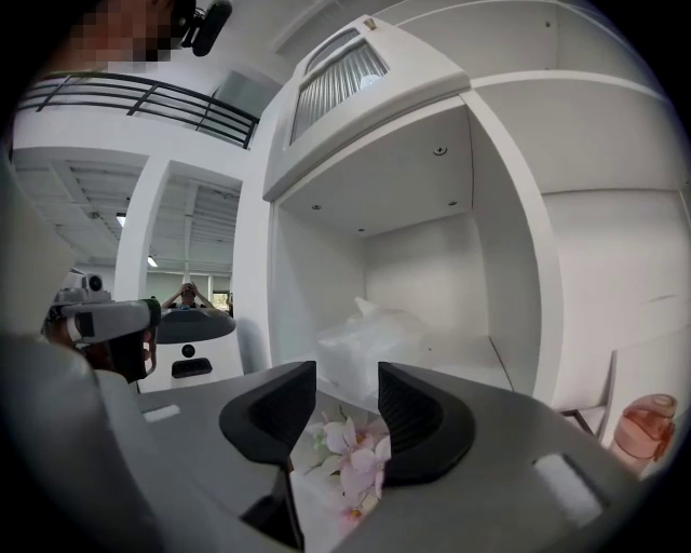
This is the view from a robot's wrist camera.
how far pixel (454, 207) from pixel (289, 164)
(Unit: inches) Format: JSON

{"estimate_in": 10.6}

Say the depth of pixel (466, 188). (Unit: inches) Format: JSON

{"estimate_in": 7.3}

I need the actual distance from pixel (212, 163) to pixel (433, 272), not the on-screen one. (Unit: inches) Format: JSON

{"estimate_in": 81.9}

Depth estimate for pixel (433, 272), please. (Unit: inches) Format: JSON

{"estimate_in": 11.9}

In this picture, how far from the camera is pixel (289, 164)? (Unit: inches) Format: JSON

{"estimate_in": 7.3}

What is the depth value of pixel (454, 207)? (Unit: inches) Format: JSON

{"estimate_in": 9.5}

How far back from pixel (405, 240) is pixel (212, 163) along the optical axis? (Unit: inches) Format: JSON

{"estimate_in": 32.1}

